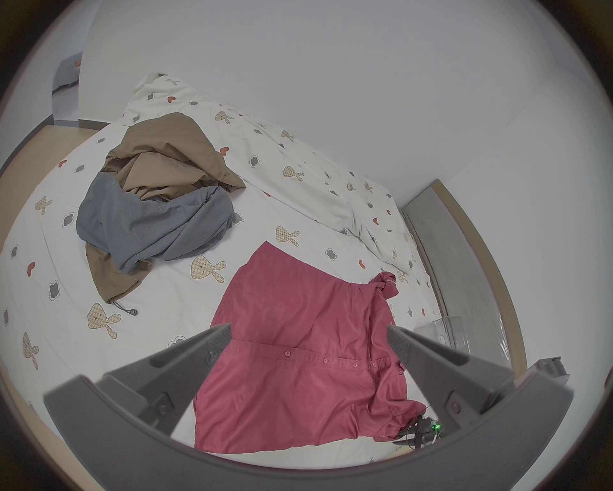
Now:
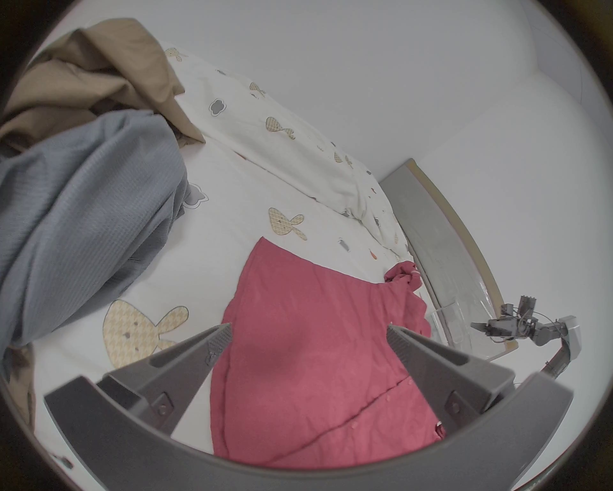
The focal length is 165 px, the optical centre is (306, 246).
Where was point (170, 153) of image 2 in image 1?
[226, 203]
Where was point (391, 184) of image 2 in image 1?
[417, 205]
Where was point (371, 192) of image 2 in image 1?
[383, 214]
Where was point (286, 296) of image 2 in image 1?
[271, 269]
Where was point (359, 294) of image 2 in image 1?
[324, 283]
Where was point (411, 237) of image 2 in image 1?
[431, 257]
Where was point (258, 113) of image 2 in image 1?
[279, 165]
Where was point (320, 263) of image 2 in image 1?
[303, 260]
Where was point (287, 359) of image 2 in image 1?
[260, 295]
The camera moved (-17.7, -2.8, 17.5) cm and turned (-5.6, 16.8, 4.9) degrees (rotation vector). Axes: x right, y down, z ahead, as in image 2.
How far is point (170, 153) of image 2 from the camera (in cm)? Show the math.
Same point in image 1: (226, 203)
Lens distortion: too large to triangulate
Depth by eye: about 10.9 cm
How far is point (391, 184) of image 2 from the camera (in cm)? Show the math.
Same point in image 1: (417, 205)
Lens distortion: too large to triangulate
Depth by eye: about 121.2 cm
